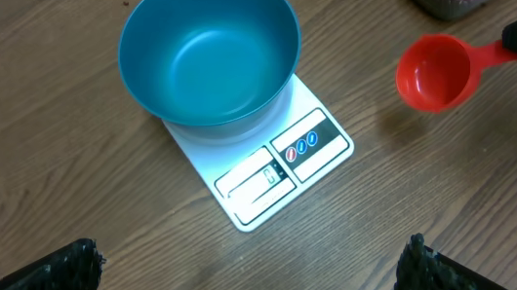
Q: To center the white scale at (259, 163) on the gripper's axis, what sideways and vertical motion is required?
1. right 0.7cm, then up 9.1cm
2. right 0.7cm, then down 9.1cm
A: 2
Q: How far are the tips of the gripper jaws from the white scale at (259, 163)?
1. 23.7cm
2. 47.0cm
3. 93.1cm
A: 1
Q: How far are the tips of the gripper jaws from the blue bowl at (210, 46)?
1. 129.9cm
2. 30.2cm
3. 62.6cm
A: 2
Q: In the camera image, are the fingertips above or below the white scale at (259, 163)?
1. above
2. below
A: 2
